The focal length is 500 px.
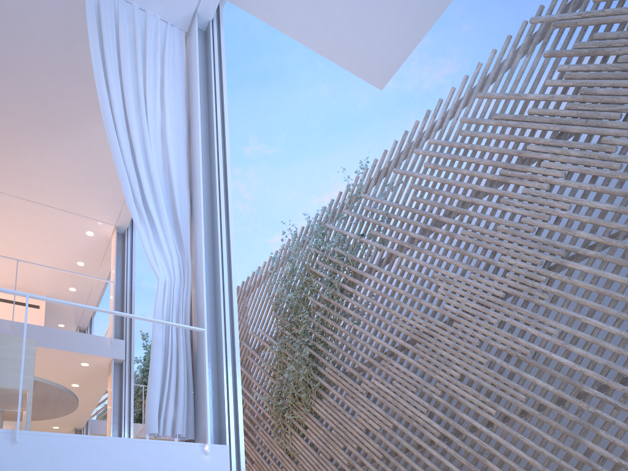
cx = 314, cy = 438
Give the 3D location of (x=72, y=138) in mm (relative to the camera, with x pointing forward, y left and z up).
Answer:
(3302, 1579, 1960)

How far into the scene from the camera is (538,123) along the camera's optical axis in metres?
3.02

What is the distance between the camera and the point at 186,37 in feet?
9.03

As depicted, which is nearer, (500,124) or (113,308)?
(500,124)

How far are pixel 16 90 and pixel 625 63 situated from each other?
11.2ft

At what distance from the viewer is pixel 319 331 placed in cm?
452

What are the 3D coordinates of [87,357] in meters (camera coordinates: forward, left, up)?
(3.77, 1.69, 0.60)

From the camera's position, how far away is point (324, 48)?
3089 mm

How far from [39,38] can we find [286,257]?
8.84ft

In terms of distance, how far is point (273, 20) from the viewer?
9.56 feet

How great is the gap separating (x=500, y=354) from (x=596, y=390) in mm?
634

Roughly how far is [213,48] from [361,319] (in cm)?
200

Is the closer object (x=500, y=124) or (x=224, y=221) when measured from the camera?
(x=224, y=221)

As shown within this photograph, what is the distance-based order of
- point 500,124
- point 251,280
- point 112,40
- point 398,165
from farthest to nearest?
point 251,280, point 398,165, point 500,124, point 112,40

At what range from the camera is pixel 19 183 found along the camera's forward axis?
143 inches

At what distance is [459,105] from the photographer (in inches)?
144

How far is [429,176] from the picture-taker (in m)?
3.64

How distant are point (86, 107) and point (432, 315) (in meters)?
2.56

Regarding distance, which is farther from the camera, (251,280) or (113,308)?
(251,280)

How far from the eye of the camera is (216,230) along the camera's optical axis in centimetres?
236

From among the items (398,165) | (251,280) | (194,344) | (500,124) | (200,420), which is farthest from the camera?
(251,280)

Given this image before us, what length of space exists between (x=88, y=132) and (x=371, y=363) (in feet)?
8.21

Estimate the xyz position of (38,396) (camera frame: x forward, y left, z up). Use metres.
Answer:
(2.23, 1.22, 0.19)
